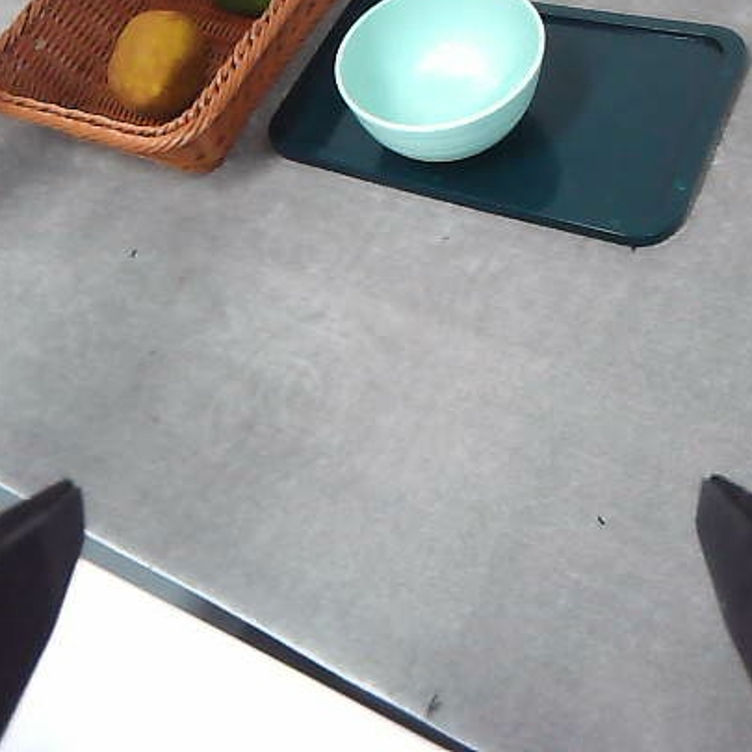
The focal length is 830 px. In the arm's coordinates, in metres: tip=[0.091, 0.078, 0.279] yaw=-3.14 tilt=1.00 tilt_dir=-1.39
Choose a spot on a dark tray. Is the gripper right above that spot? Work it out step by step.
Dark tray: at (635, 138)
Going straight down, the gripper lands at: (564, 746)
Gap right in the picture ~ 0.075 m
Gap up in the picture ~ 0.308 m
Picture right, in the arm's axes = (cos(yaw), sin(yaw)) = (cos(-3.14), sin(-3.14)) = (-1.000, -0.002)
Picture up, in the arm's axes = (-sin(yaw), cos(yaw)) = (0.002, -1.000)
Move = gap right * picture right + gap up * picture up = 0.075 * (-1.000, -0.002) + 0.308 * (0.002, -1.000) = (-0.074, -0.308) m
New position = tip + move = (0.091, 0.078) + (-0.074, -0.308) = (0.017, -0.230) m
Distance to move = sqrt((-0.074)**2 + (-0.308)**2) = 0.317 m
Lined up (within 0.02 m)? 0.317 >= 0.02, so no
